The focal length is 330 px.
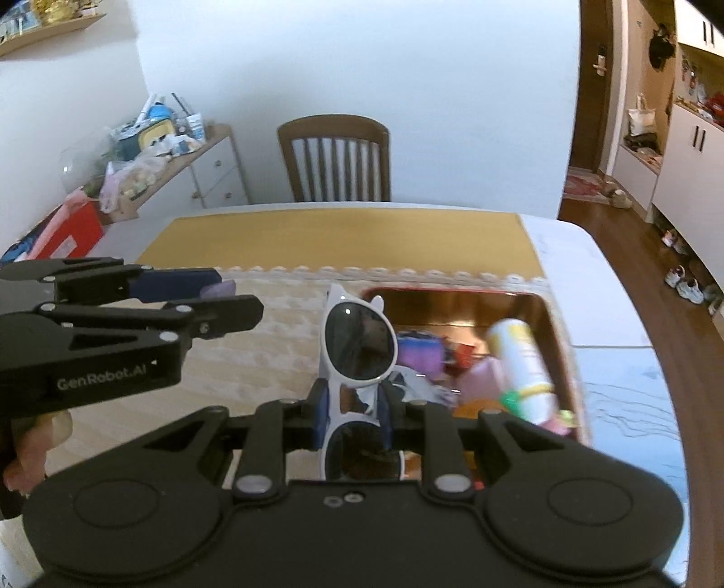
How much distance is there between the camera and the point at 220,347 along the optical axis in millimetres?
363

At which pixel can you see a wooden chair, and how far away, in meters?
(335, 158), 1.099 meters

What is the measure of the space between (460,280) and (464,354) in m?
0.136

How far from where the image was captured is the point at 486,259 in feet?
1.379

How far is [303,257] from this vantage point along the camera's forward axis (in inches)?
18.18

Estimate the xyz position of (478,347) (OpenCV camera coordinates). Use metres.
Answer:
(0.124, 0.038, 0.319)

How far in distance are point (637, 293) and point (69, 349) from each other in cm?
197.7

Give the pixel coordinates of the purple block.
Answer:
(222, 286)

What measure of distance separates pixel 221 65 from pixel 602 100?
2757 millimetres

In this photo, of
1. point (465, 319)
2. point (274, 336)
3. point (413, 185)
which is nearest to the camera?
point (465, 319)

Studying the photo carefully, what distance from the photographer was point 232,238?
1.724 feet

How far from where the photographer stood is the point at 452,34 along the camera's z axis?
759 millimetres

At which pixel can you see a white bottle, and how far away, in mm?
(520, 362), 247 mm

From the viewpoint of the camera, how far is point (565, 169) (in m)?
1.002

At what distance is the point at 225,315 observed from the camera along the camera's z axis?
0.466 feet

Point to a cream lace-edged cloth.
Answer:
[272,317]

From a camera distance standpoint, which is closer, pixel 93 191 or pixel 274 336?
pixel 274 336

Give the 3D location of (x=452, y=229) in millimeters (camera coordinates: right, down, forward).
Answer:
(144, -118, 473)

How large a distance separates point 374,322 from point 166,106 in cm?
136.5

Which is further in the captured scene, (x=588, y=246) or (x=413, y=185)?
(x=413, y=185)

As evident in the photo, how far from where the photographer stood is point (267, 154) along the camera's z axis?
1.162 metres

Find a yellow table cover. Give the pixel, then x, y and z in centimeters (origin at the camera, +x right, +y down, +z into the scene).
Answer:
(339, 239), at (-2.2, -10.1, 48.2)
